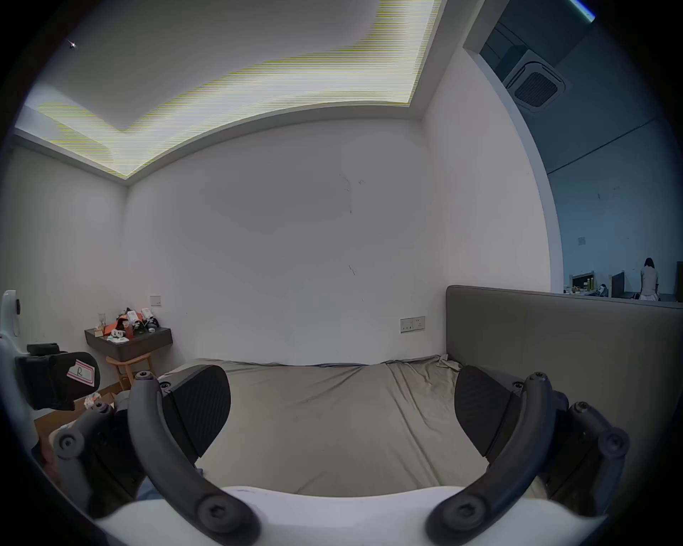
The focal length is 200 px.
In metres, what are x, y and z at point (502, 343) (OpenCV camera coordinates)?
(0.708, 0.306, 0.668)

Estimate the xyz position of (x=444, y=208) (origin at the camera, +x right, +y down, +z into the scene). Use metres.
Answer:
(0.741, -0.466, 1.281)

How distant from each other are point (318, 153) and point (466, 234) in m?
1.167

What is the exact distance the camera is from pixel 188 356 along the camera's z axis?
4.383 feet

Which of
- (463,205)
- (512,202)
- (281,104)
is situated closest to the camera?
(512,202)

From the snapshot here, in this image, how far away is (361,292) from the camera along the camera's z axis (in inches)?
51.76

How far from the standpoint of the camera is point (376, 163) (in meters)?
1.323

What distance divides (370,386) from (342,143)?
1.649m

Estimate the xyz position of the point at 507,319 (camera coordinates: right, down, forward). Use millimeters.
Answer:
(701, 195, 650)

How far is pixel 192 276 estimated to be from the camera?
133.9 cm

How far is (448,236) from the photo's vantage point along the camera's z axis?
127.8cm

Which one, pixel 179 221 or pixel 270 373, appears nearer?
pixel 270 373

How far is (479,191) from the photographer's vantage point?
2.799 feet

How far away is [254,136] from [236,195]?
563mm

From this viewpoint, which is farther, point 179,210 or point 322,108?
point 179,210

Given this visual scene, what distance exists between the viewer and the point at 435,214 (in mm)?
1309

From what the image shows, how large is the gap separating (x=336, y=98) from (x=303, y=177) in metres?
0.700

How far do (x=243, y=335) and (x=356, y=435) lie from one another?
1064mm

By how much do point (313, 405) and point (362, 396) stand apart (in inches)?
9.80

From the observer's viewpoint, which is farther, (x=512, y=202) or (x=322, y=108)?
(x=322, y=108)

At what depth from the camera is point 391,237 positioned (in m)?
1.315

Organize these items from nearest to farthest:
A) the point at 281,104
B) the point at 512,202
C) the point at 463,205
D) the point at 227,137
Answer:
the point at 512,202
the point at 463,205
the point at 281,104
the point at 227,137

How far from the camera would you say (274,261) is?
1327mm
